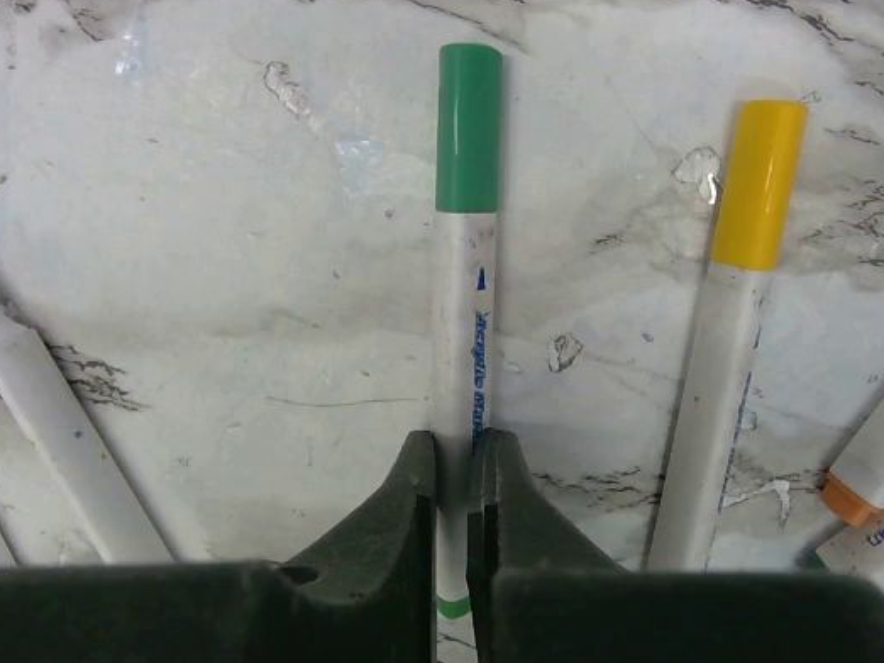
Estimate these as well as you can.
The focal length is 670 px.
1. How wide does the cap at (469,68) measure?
approximately 1.1 centimetres
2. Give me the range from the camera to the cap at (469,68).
approximately 12.3 centimetres
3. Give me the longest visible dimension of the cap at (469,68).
approximately 3.0 centimetres
